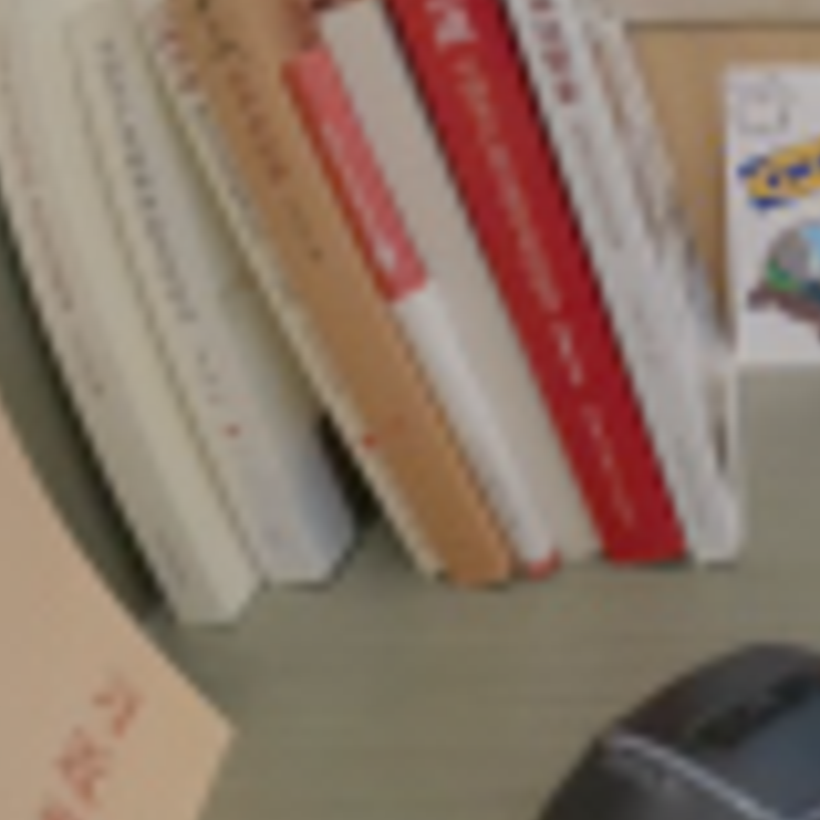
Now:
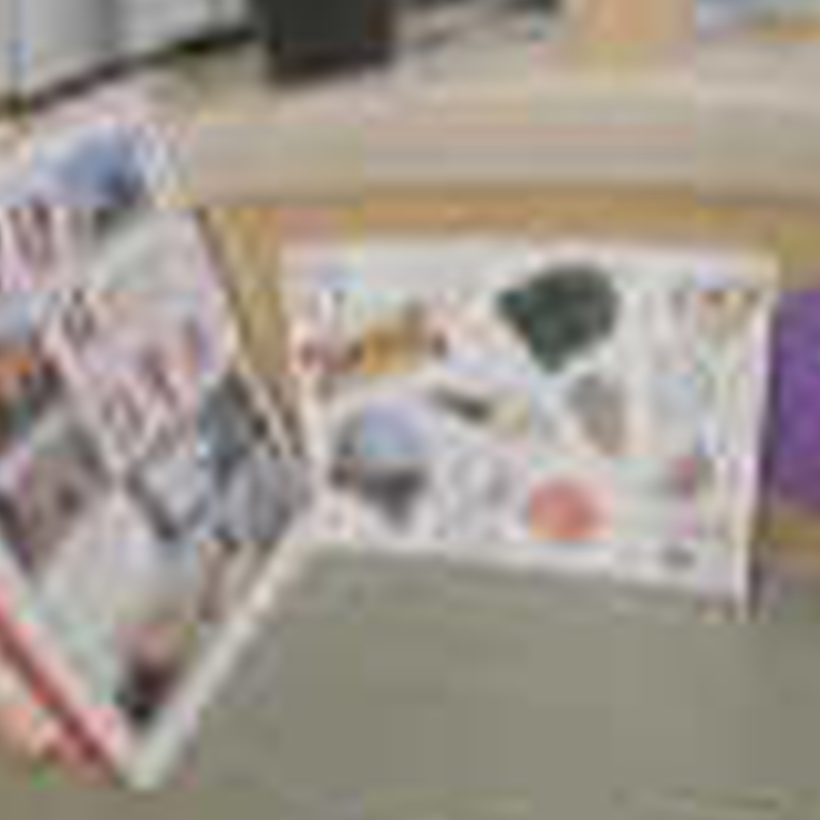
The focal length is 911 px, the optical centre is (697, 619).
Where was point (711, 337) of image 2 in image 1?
out of view
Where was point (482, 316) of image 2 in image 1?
out of view
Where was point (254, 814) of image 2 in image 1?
out of view
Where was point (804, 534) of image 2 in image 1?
out of view
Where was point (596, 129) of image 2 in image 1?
out of view
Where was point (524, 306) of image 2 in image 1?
out of view
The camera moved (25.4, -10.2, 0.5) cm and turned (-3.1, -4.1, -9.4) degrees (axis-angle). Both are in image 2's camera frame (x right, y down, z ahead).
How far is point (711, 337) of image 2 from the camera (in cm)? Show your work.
Match in image 1: out of view, so can't triangulate
Depth: about 33.6 cm
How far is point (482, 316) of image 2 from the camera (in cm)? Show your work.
Match in image 1: out of view, so can't triangulate
Depth: about 34.2 cm
